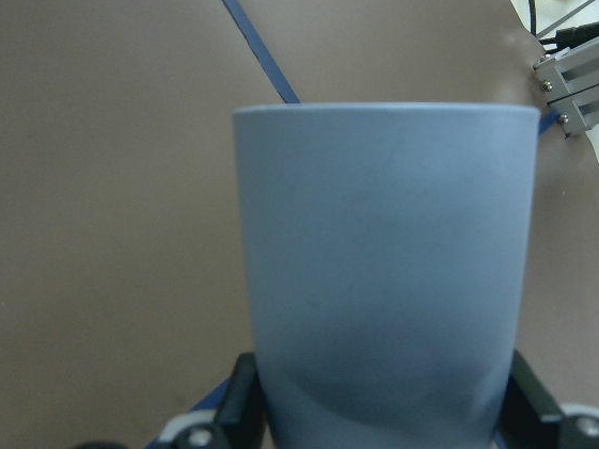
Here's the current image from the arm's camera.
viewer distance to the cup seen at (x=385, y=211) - 99 millimeters
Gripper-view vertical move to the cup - up
